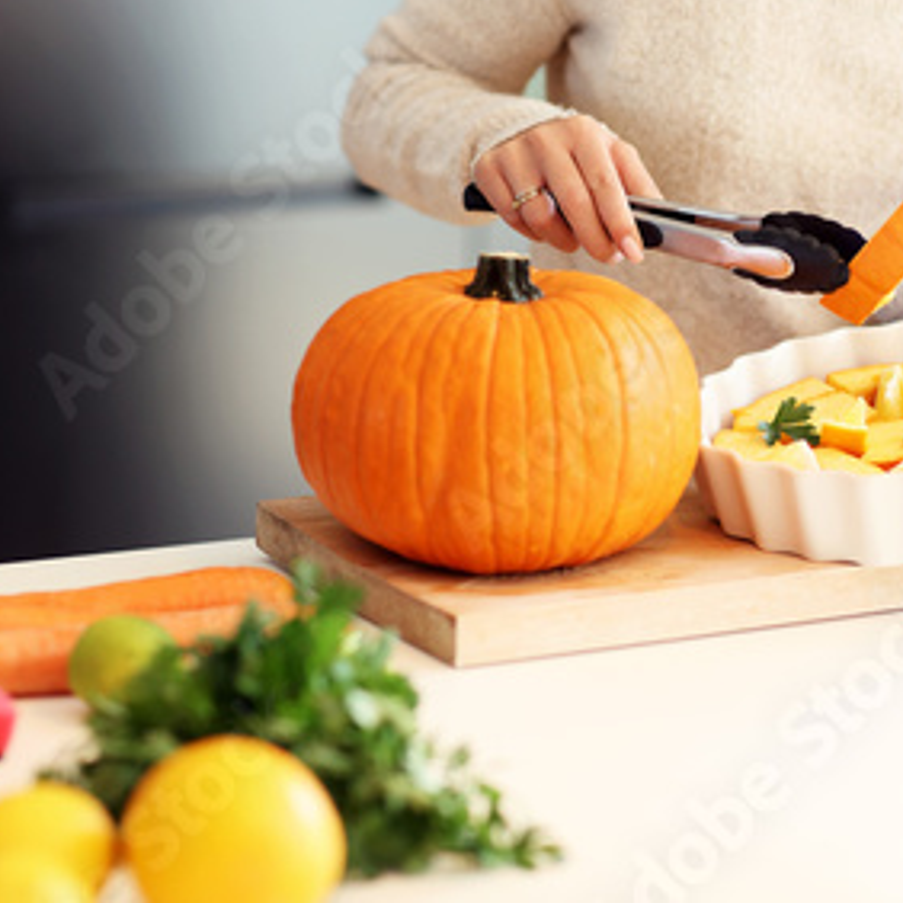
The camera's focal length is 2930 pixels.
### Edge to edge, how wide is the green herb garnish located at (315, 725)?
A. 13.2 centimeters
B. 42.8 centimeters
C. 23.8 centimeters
A.

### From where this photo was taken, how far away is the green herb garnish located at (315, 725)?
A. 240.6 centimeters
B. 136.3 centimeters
B.

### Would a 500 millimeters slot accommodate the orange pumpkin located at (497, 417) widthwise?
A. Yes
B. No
A.

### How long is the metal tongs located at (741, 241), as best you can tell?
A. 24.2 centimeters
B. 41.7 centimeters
A.

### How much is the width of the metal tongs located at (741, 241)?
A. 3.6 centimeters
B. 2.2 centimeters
A.

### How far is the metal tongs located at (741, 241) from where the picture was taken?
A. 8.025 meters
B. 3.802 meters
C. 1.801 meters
C.

